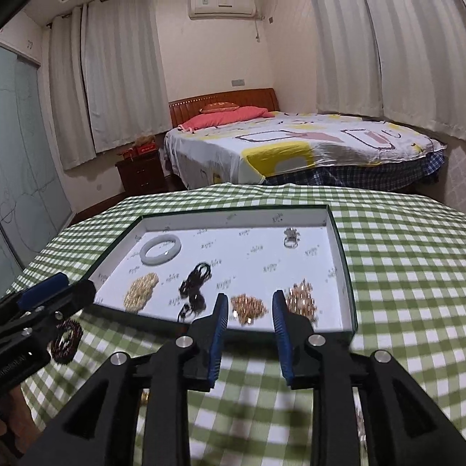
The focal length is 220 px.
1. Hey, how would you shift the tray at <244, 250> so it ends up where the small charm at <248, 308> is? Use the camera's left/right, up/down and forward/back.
right by 1 centimetre, down by 6 centimetres, back by 9 centimetres
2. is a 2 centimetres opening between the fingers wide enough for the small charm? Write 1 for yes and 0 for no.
0
